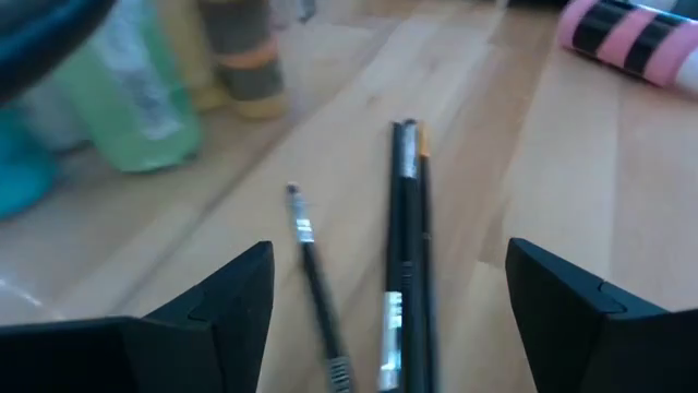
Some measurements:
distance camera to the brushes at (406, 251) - 13.2cm
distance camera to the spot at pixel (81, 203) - 16.5cm
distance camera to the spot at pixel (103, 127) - 15.1cm
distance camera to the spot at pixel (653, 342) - 5.0cm
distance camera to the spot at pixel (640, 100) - 20.2cm
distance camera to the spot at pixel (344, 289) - 12.7cm
